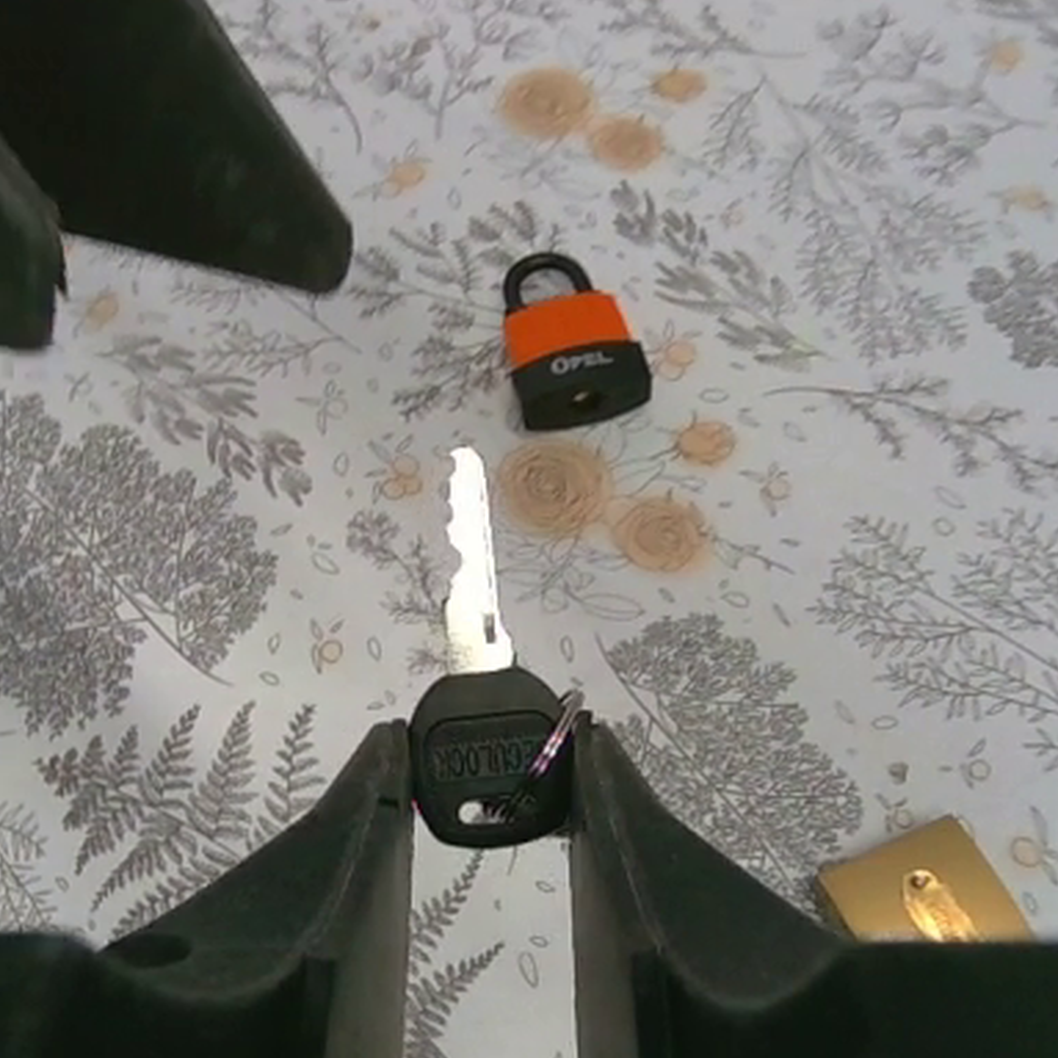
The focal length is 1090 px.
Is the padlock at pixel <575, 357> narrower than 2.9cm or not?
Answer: No.
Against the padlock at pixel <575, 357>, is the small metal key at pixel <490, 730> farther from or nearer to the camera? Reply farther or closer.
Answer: Closer.
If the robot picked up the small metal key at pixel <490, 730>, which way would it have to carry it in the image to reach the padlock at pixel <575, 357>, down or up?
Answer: Up.
